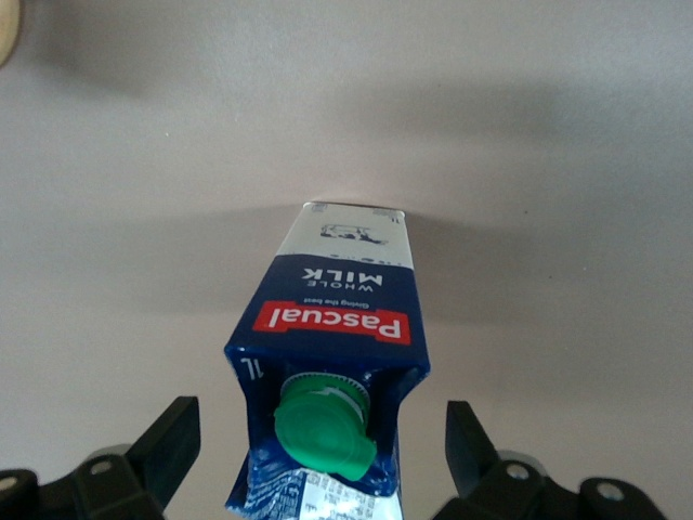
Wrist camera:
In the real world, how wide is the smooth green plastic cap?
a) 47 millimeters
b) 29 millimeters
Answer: b
